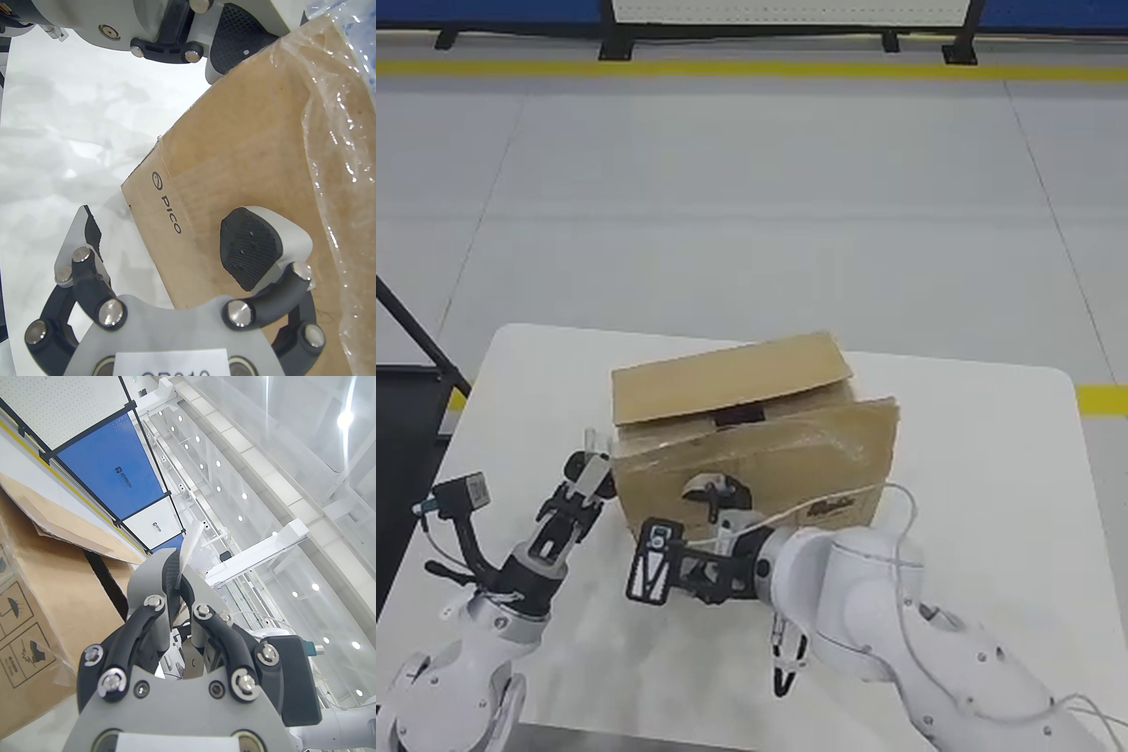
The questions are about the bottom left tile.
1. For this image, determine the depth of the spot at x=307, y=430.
6.583 metres
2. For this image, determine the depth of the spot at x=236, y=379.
7.666 metres
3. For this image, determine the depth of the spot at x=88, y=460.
2.054 metres
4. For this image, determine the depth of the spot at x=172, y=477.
9.976 metres
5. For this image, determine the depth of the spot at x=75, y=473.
2.095 metres
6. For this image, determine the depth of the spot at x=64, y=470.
2.015 metres
